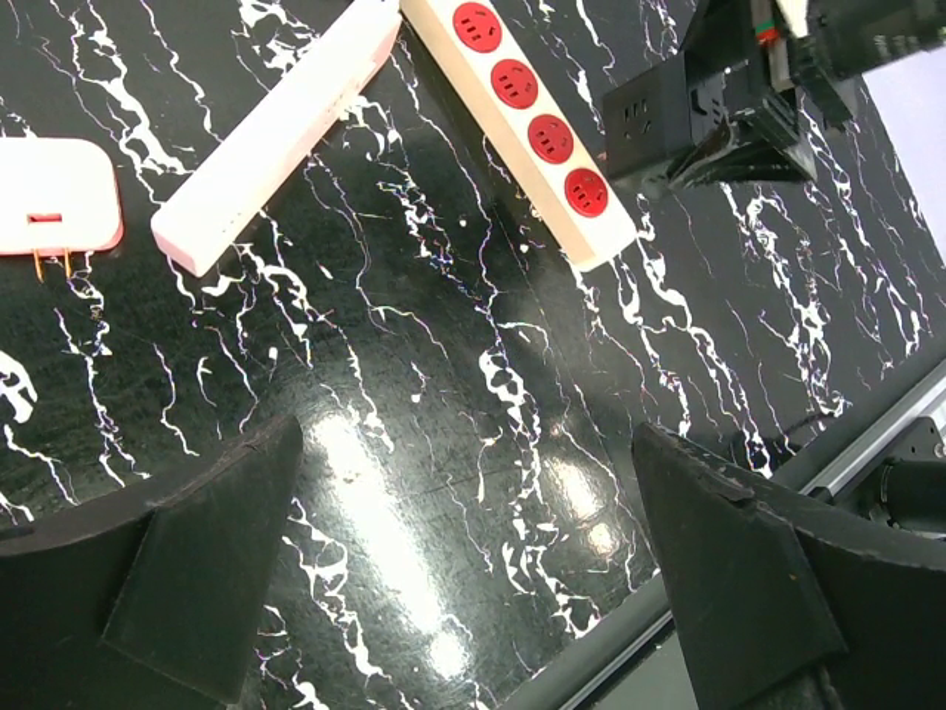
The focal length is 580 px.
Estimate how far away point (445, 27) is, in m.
0.384
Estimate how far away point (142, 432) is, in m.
0.302
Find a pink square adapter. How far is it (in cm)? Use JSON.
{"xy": [61, 207], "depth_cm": 28.7}
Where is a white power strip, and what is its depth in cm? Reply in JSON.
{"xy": [467, 37], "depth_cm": 38.7}
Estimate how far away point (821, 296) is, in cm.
54.7
